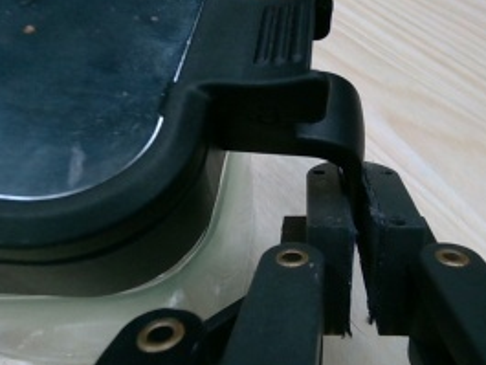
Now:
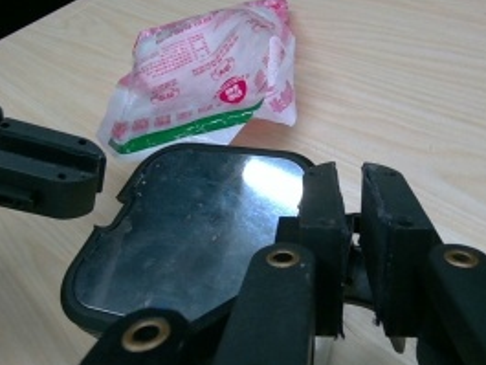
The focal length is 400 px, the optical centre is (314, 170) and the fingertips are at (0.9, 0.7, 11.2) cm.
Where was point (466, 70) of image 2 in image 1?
[463, 6]
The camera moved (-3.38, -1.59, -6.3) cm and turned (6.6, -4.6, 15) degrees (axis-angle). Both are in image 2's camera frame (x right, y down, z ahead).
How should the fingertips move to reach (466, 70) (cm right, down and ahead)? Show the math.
In image 1: (463, 6)
Lens distortion: small
With the camera's turn undone = (463, 6) rotated by (-6.6, 4.6, -15) degrees = (451, 17)
Parallax in y = 17 - 70 = -53 px
Pixels from centre = 17 - 170 = -153 px
Depth = (focal length × move down - pixels from centre × move ahead) / parallax = (400 × (-1.59) - (-153) × (-6.3)) / (-53) = (-636 - 963.9) / (-53) = -1599.9 / (-53) = 30.2 cm
Right of the camera = (x - centre x) × depth / focal length = (466 - 314) × 30.2 / 400 = 11.5 cm
Down from the camera = (y - centre y) × depth / focal length = (70 - 170) × 30.2 / 400 = -7.5 cm
From the fingertips = (right, down, depth) - fingertips = (11.5, -7.5, 30.2) - (0.9, 0.7, 11.2) = (10.6, -8.2, 19.0) cm
Is that point where the fingertips would close? no
